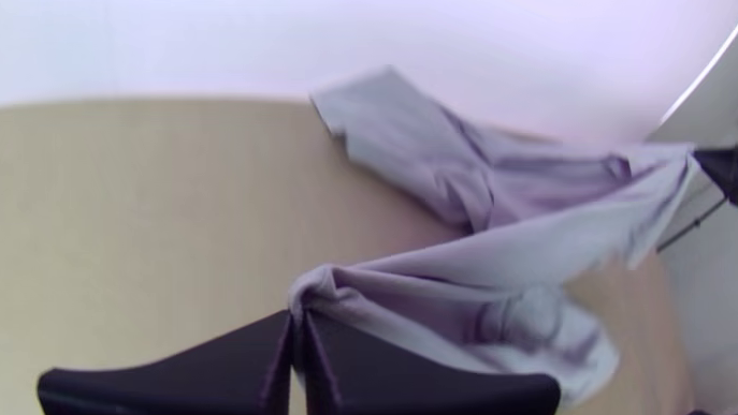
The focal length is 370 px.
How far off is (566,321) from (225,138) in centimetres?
44.3

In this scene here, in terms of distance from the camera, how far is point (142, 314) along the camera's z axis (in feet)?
0.78

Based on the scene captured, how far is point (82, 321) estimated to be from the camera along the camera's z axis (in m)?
0.21

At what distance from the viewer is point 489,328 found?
33.8cm

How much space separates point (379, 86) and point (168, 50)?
10.19 inches

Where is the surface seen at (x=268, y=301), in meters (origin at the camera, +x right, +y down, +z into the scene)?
(-0.080, 0.077, 0.286)

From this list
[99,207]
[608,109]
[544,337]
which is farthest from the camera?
[608,109]

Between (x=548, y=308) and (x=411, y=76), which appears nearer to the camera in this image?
(x=548, y=308)

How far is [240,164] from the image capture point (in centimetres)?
34.6

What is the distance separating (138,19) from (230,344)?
36.0 cm

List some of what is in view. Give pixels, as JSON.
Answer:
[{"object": "t-shirt", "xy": [495, 261]}]

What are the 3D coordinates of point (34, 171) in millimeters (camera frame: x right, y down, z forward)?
(-317, -40, 249)

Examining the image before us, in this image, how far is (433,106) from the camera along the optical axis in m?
0.48

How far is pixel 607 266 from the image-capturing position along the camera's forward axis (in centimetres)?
50.9

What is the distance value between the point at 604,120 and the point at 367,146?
62.1 centimetres

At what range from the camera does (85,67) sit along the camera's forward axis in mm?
291

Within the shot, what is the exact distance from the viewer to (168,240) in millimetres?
277

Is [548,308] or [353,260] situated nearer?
[353,260]
